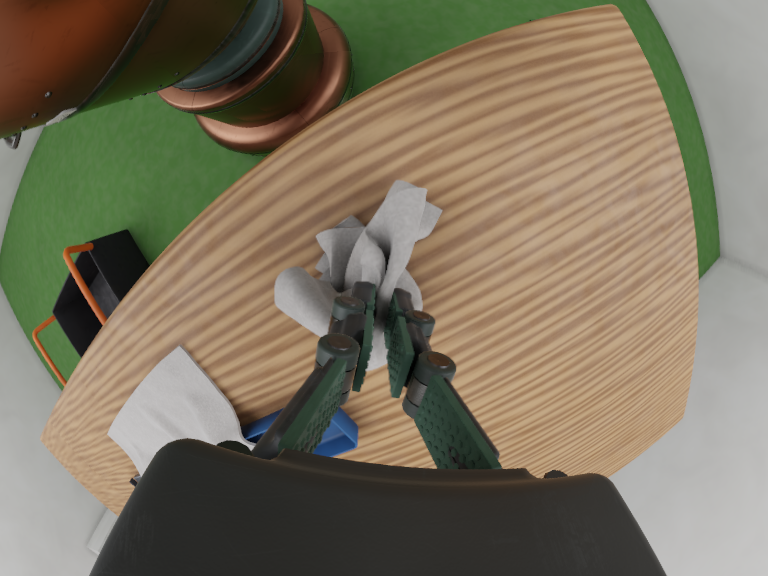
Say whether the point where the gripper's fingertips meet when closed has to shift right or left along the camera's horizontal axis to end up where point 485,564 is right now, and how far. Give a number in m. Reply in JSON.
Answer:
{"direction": "right", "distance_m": 0.017}

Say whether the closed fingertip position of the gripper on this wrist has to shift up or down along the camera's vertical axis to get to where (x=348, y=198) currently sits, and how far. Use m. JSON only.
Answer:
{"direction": "up", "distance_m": 0.098}

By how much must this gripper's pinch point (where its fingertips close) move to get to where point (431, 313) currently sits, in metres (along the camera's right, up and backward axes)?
(0.052, -0.010, -0.141)

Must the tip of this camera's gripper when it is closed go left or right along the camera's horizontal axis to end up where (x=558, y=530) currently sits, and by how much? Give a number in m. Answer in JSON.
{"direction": "right", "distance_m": 0.031}

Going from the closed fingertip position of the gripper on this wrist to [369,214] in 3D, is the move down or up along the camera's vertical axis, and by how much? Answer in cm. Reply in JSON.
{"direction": "up", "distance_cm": 8.4}

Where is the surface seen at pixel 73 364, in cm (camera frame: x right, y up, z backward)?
(-206.6, -50.9, -120.8)

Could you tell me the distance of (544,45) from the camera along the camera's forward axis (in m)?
0.213

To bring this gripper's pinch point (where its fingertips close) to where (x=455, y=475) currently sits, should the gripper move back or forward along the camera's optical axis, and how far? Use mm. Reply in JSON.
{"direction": "back", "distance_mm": 119}

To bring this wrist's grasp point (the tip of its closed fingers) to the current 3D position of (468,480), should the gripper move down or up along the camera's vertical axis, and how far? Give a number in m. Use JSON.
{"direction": "down", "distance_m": 0.021}

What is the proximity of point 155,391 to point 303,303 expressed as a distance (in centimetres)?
34.7

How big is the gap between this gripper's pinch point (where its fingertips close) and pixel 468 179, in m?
0.172

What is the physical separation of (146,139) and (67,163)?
2.051 feet

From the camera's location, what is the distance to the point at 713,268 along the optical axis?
3.546 ft

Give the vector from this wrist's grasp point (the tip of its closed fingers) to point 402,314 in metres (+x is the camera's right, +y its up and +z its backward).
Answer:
(0.012, 0.002, 0.014)

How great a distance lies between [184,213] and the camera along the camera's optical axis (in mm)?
960

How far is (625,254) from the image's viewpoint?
11.56 inches

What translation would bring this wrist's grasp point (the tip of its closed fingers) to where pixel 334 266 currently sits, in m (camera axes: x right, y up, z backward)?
(-0.041, 0.035, -0.092)

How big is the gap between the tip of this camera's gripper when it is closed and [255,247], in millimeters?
177

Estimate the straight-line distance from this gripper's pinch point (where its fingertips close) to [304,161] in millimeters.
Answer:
172

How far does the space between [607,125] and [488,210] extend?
188 mm
